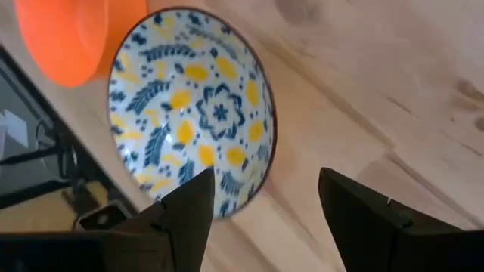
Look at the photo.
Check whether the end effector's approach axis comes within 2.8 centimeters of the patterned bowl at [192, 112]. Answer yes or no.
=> No.
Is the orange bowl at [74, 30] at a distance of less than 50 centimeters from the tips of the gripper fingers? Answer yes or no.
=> Yes.
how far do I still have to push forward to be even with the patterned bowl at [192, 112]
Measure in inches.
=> Approximately 3.5 inches.
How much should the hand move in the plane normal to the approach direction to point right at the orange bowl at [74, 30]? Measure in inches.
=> Left by 6.8 inches, up by 2.7 inches.
